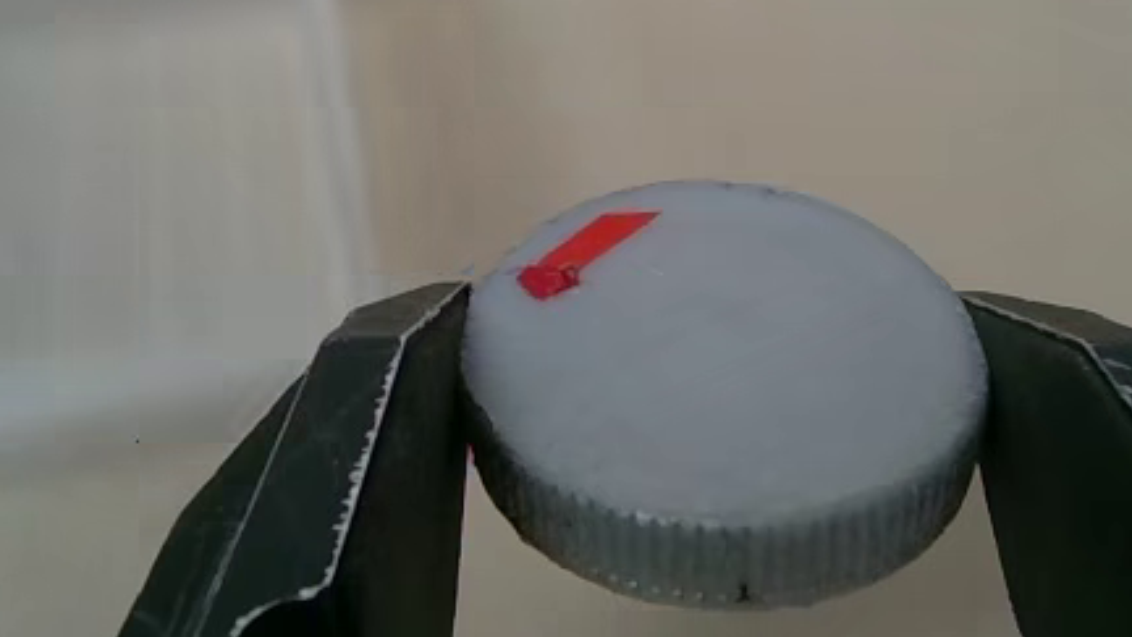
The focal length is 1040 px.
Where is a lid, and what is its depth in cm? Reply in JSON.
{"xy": [721, 384], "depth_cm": 8.7}
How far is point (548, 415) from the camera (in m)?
0.08
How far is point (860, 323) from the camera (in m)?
0.09
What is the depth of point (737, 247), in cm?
10.1
